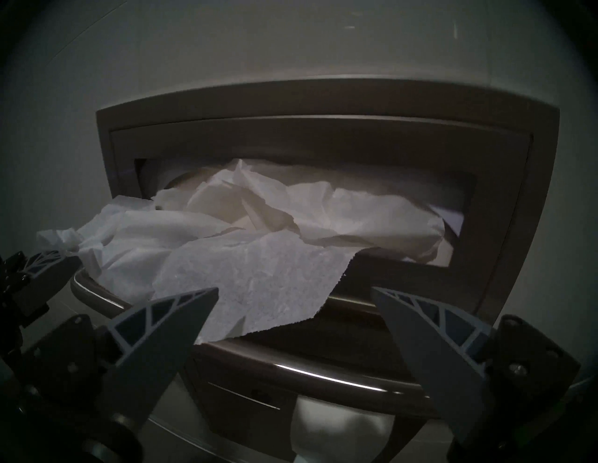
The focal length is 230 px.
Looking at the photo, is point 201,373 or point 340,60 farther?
point 201,373

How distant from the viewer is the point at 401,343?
3.33 inches

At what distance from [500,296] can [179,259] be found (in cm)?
27.0

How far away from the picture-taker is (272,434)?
0.42m

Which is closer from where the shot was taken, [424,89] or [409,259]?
[424,89]

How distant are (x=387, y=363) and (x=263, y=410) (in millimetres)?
269

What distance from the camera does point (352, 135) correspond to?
0.16m

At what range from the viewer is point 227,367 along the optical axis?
0.21 meters

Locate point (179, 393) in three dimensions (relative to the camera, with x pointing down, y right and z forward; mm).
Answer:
(402, -283, 492)

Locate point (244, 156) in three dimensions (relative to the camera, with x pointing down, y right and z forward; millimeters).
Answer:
(-61, -42, 186)

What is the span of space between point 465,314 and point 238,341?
0.685 ft

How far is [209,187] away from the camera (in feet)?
0.67

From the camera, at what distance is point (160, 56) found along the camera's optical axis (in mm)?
175

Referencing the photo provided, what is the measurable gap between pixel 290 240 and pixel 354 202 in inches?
2.42

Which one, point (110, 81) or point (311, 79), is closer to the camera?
point (311, 79)

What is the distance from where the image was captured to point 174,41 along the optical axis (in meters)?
0.17

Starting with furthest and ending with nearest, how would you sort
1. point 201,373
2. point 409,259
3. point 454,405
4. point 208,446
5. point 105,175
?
point 208,446 > point 201,373 > point 105,175 > point 409,259 > point 454,405

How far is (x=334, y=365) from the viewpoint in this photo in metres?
0.19

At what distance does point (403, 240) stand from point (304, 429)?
0.26 meters

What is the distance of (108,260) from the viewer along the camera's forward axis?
17.7cm

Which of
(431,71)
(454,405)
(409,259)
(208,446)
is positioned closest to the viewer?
(454,405)

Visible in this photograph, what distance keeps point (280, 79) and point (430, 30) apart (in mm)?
108

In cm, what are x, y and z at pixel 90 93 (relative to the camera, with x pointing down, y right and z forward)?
(-16.3, -24.4, 21.3)
